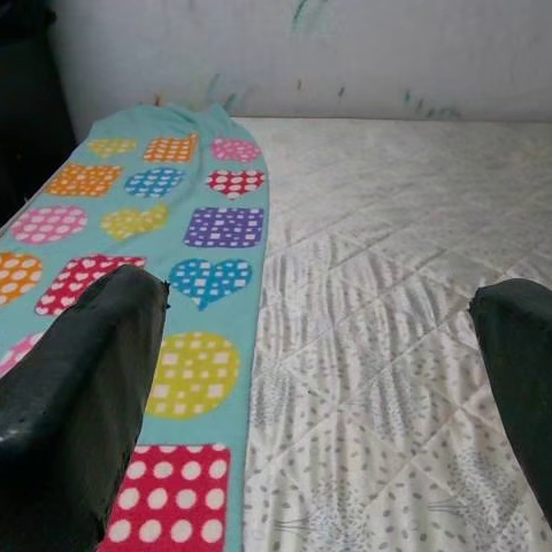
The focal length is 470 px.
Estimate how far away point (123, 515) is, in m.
0.426
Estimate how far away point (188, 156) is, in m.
1.038
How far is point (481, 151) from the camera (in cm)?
111.1
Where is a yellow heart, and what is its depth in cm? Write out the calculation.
Location: (124, 223)
Edge pixels: (104, 229), (167, 210)
Span in the image = √((167 − 104)² + (229 − 210)²) = 66 px
Actual span ≈ 11.5 cm
Depth = focal length × actual span ÷ span in the image = 470 × 11.5 ÷ 66 = 81.9 cm
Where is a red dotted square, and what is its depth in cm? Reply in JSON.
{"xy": [173, 495], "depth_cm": 43.9}
